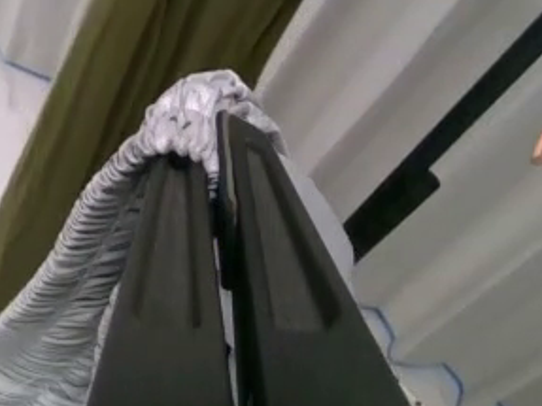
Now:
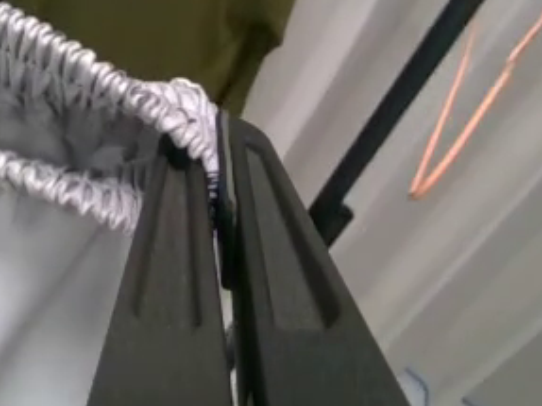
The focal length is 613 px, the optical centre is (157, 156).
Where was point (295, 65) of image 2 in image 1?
[382, 34]
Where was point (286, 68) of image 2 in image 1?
[371, 37]
